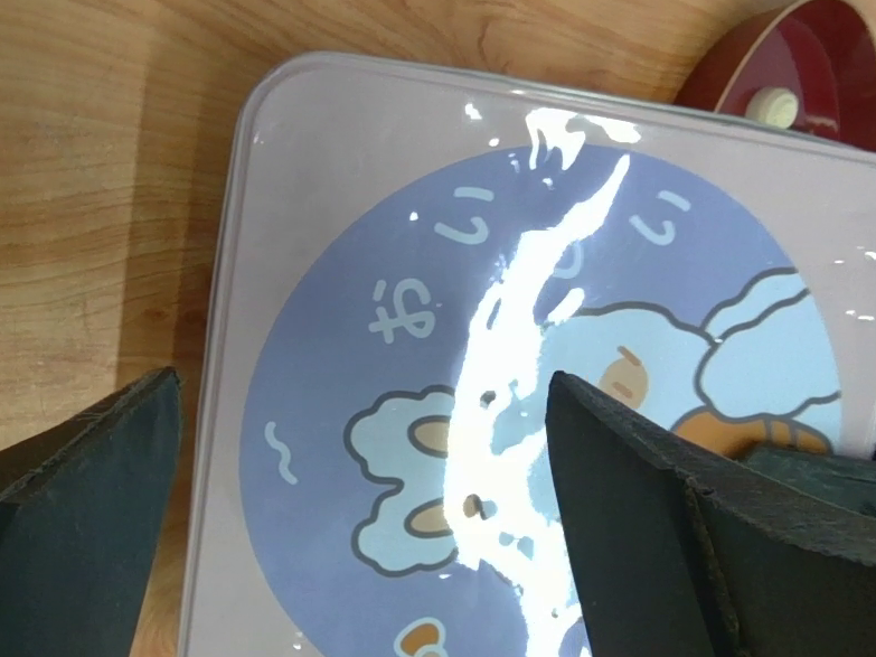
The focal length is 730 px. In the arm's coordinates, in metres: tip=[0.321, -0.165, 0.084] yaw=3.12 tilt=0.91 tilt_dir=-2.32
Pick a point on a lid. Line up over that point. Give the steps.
Lid: pixel (497, 232)
Going straight down, the gripper lands at: (327, 376)
Error right in the picture ≈ 0.038 m
Error up in the picture ≈ 0.030 m
Picture right, in the arm's axes = (cos(yaw), sin(yaw)) = (cos(3.12), sin(3.12)) = (-1.000, 0.022)
Picture up, in the arm's axes = (-sin(yaw), cos(yaw)) = (-0.022, -1.000)
Move = error right × picture right + error up × picture up = 0.038 × (-1.000, 0.022) + 0.030 × (-0.022, -1.000) = (-0.039, -0.029) m
New position = tip + move = (0.321, -0.165) + (-0.039, -0.029) = (0.282, -0.194) m
Length of the move = √((-0.039)² + (-0.029)²) = 0.049 m
Lined up already (within 0.02 m)? 0.049 ≥ 0.02, so no
